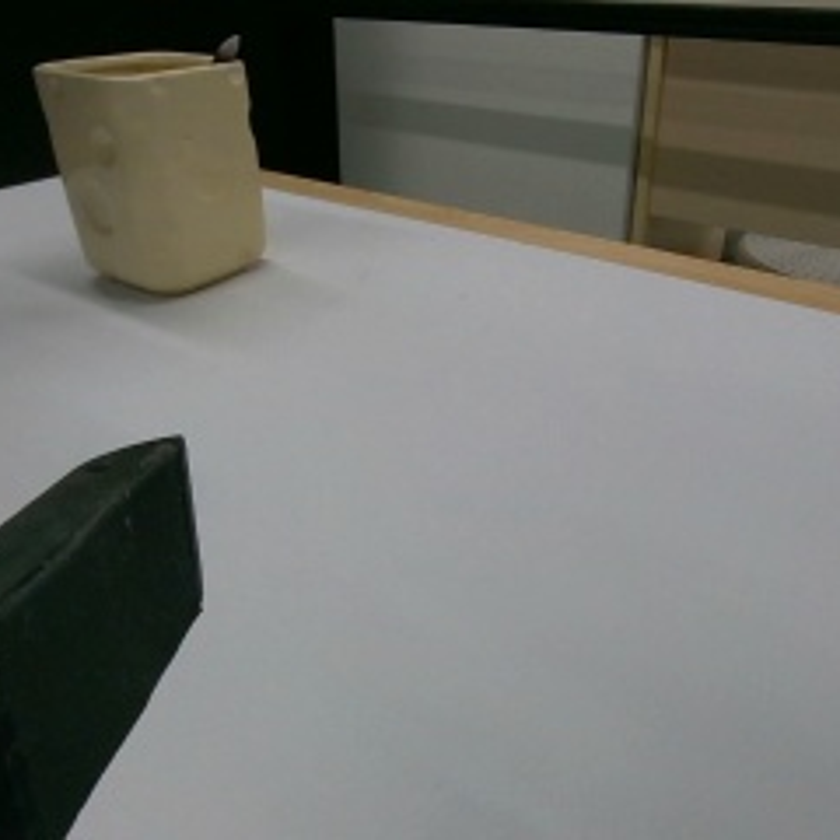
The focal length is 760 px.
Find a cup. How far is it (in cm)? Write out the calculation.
Location: (145, 110)
Endpoints: (64, 184), (258, 157)
Size in the image = √((258 - 64)² + (184 - 157)²) = 196 px
Actual size ≈ 9.9 cm
Depth = focal length · actual size / size in the image = 760 · 9.9 / 196 = 38.4 cm
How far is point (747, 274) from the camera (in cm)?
47.0
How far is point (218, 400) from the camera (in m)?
0.312
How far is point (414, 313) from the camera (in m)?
0.387
